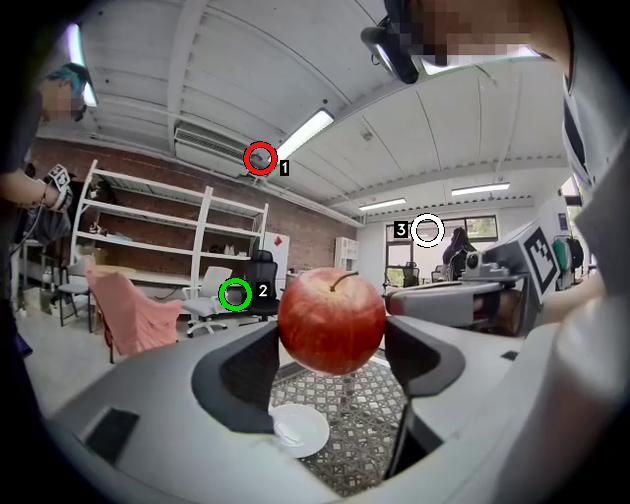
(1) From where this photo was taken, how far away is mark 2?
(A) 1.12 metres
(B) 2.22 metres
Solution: B
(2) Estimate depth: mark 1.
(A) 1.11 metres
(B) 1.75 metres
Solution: B
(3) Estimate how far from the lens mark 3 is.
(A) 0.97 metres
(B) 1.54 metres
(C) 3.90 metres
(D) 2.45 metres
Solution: C
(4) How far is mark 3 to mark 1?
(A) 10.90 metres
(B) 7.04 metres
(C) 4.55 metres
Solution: C
